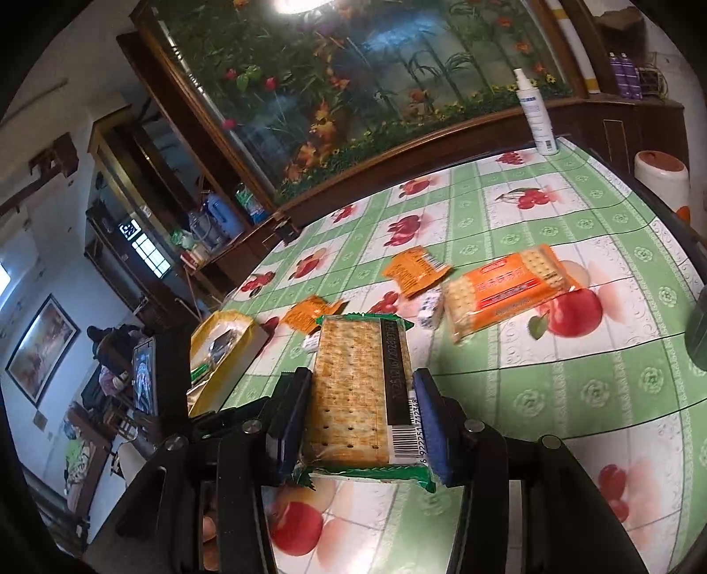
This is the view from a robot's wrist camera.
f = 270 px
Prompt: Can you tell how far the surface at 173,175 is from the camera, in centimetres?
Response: The surface at 173,175 appears at a camera distance of 178.7 centimetres.

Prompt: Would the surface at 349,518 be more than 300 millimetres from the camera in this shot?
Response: no

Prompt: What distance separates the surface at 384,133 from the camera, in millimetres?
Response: In camera coordinates, the surface at 384,133 has a depth of 1112 millimetres.

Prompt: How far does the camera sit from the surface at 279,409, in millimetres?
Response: The z-distance from the camera to the surface at 279,409 is 83 millimetres.

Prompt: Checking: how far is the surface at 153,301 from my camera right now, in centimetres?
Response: The range from the camera to the surface at 153,301 is 309.2 centimetres.

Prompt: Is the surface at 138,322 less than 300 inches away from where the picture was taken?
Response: yes

